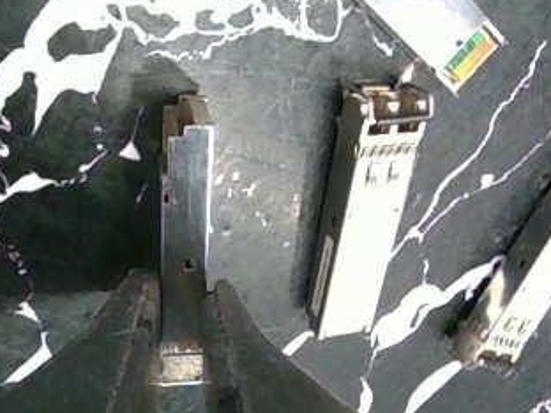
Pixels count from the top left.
- How far off is point <541, 32> from whoever took this picture? Measure in m. Just the number.
= 0.161
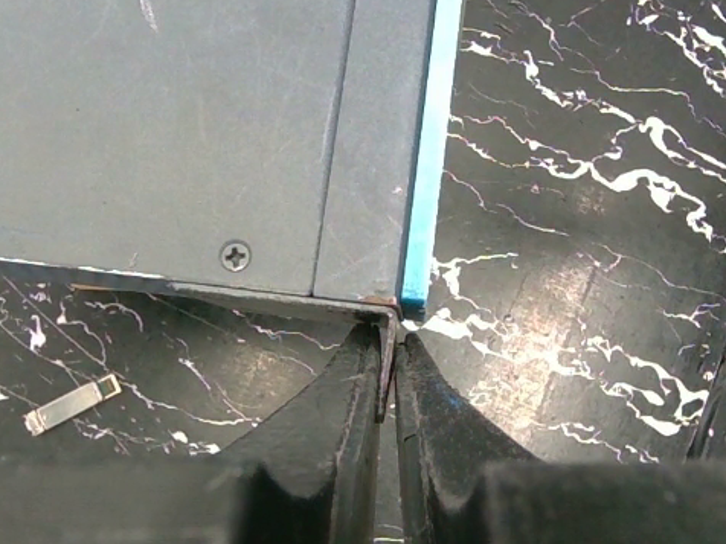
- How far off is point <648, 217> from whoever took this picture? Measure in m. Just the number.
= 0.451
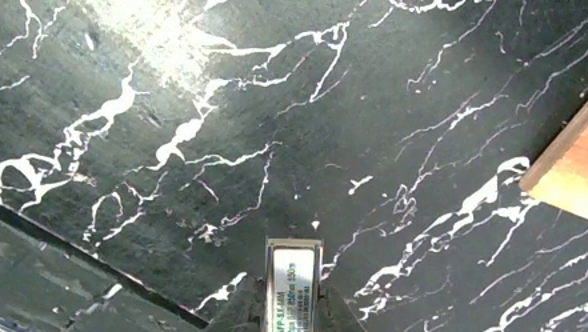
- How far off is point <459, 82> from whoever took this picture? Measure in m. Just the number.
= 0.300
